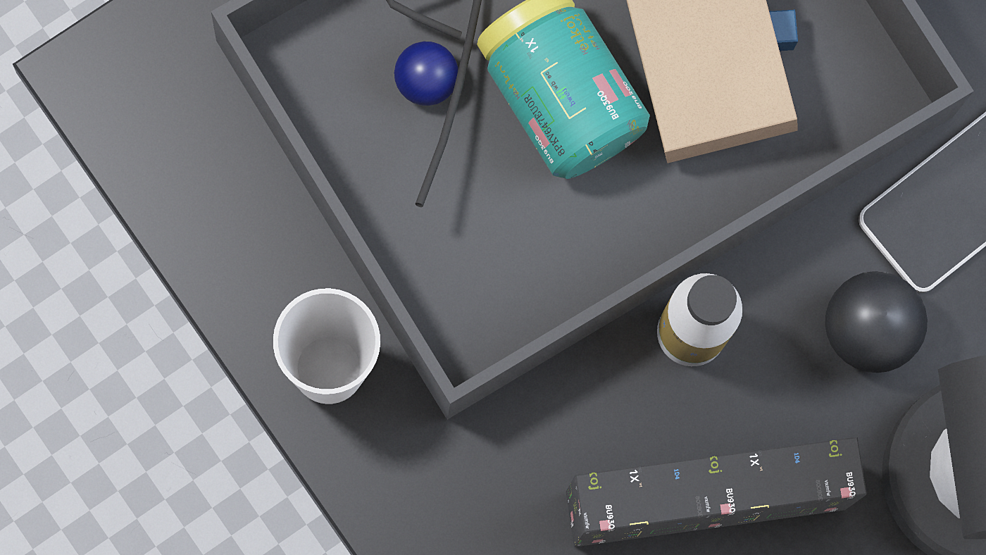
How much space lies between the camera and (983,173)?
2107 millimetres

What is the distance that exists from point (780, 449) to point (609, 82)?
265mm

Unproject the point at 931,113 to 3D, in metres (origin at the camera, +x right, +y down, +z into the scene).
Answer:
(0.286, -0.107, 2.045)

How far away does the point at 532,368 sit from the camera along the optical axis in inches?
81.81

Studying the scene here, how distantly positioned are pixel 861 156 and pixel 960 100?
79 mm

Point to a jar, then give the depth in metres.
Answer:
(563,85), 2.035 metres

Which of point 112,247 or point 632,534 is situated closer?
point 632,534

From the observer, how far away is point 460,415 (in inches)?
81.56

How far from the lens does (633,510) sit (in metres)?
1.971

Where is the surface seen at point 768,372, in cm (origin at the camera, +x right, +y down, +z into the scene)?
(18.3, 6.3, 208.5)

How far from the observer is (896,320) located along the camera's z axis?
202.8 cm

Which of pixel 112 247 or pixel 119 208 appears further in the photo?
pixel 112 247

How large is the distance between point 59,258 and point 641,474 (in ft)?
3.158

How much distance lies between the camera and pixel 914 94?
6.958ft

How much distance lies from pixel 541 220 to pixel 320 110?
165mm

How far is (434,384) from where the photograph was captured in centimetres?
201.8

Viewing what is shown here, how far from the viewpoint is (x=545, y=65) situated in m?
2.038

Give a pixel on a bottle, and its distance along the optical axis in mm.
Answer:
(699,319), 1963 mm
